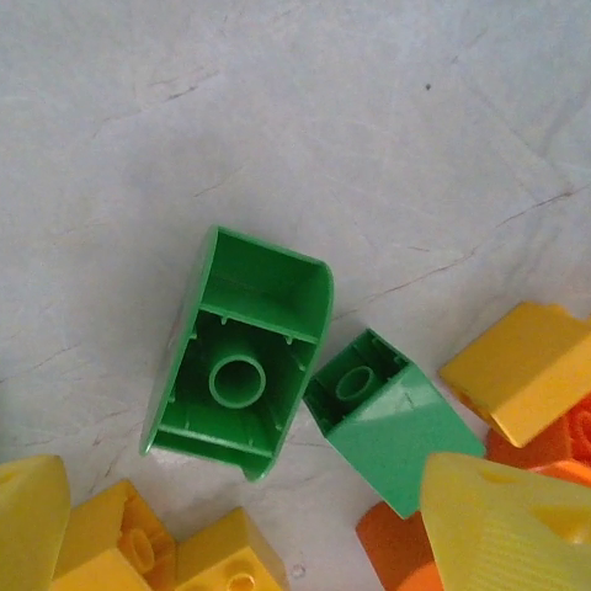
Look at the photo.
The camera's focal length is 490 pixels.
Q1. If the yellow lego at (x=525, y=372) slid sideways at a constant speed, which way, left or right, would get it out of the photo later?
A1. left

Q2. Viewing the camera frame through a mirror by mistake, on which side of the gripper would the yellow lego at (x=525, y=372) seem to be, right or left?
A2. left

Q3. Which of the yellow two-by-three plastic brick at (x=227, y=557) or the green lego at (x=218, y=406) sits with a smaller gap to the image's upper border?
A3. the green lego

